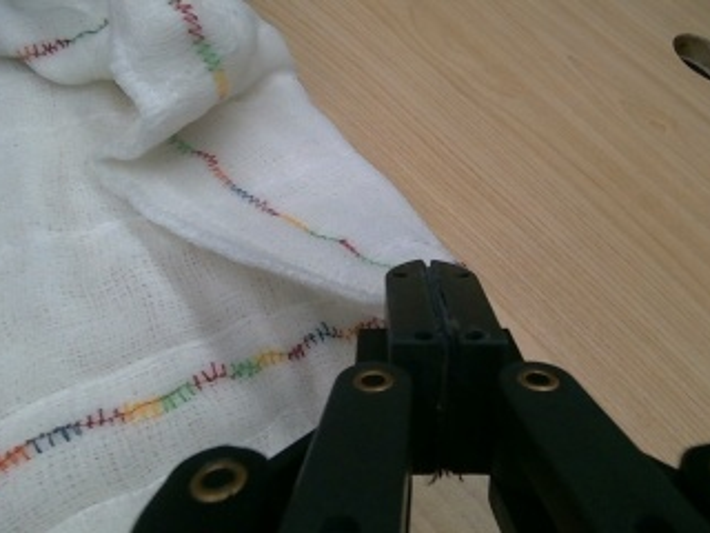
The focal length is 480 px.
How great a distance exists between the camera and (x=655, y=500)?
0.046m

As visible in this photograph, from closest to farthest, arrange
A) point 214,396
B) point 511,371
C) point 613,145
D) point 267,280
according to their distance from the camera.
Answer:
point 511,371 → point 214,396 → point 267,280 → point 613,145

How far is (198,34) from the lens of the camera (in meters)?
0.146

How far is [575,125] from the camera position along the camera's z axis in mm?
233

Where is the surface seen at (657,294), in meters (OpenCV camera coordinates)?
(0.123, 0.011, 0.188)

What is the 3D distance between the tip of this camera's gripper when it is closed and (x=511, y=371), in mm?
42

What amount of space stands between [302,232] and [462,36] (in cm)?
16.9

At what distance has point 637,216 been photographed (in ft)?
0.683

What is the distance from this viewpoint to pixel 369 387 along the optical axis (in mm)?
71

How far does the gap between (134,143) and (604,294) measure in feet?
0.578

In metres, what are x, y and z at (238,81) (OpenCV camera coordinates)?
(-0.040, -0.064, 0.168)

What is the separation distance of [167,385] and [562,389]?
0.358ft

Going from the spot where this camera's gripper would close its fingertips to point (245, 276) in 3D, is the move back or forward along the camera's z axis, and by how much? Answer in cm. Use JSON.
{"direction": "forward", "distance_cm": 3.5}

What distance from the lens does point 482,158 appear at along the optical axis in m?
0.209

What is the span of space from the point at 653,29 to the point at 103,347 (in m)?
0.354

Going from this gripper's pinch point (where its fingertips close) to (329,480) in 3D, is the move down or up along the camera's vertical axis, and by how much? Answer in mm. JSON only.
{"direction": "down", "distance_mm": 17}

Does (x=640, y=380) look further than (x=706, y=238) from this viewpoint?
No

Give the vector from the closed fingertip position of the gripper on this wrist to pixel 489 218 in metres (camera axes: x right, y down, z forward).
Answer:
(0.038, -0.026, 0.080)

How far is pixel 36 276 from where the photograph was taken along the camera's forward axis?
0.148 meters

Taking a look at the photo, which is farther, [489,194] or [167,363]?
[489,194]

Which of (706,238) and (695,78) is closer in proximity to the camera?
(706,238)

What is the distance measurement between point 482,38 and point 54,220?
0.220m

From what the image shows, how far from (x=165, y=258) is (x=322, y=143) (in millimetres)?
69

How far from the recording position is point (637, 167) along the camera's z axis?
0.740ft

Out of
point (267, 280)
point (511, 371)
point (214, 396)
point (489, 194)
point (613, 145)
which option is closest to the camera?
point (511, 371)

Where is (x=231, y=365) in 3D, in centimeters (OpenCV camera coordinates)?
(-3.4, 2.8, 13.8)

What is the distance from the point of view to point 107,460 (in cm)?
12.7
